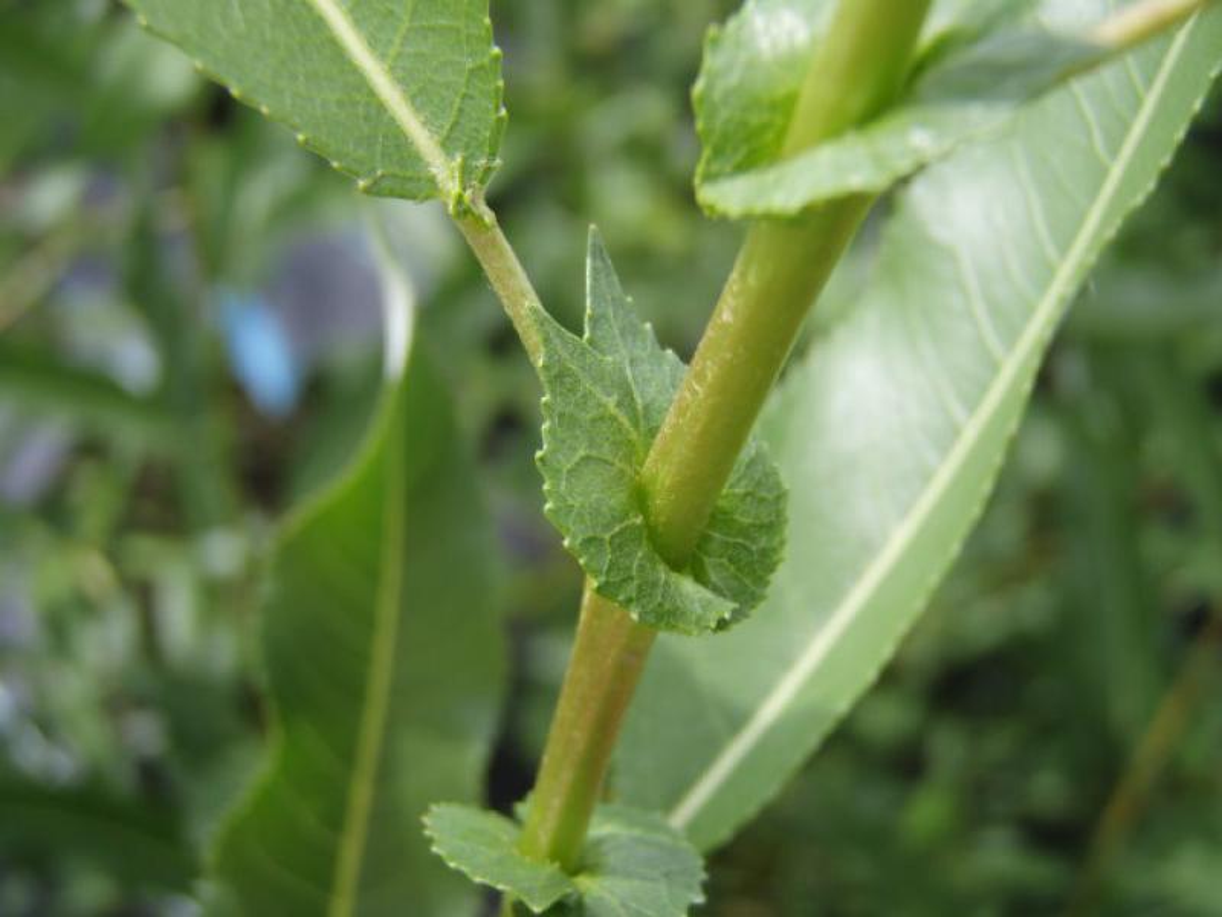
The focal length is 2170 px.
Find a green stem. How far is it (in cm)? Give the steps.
Position in the image: (585, 729)
Endpoints: (549, 858), (619, 607)
Size in pixels = √((619 - 549)² + (858 - 607)²) = 261 px
Actual size ≈ 1.3 cm
Depth = focal length · actual size / size in pixels = 2170 · 1.3 / 261 = 10.8 cm
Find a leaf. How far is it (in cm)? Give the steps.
Position in the image: (611, 459)
Endpoints: (590, 239), (715, 627)
Size in pixels = √((715 - 590)² + (627 - 239)²) = 408 px
Actual size ≈ 1.9 cm
Depth = focal length · actual size / size in pixels = 2170 · 1.9 / 408 = 10.1 cm
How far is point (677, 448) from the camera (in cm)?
9.8
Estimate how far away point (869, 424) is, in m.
0.14
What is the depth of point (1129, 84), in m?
0.13
